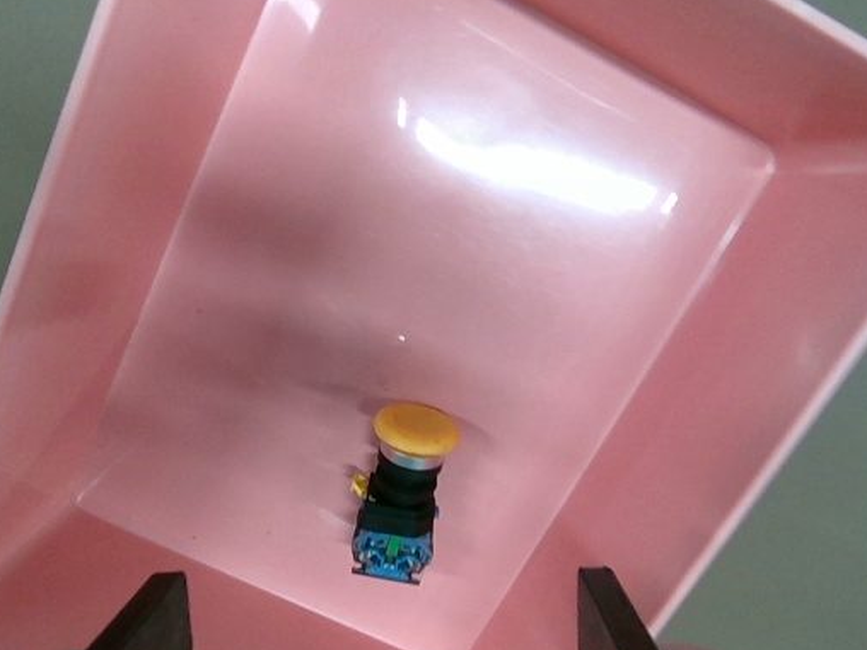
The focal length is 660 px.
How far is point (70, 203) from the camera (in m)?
0.205
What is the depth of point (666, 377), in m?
0.288
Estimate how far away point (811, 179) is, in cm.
25.3
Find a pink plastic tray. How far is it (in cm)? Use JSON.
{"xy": [579, 193], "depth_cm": 28.1}
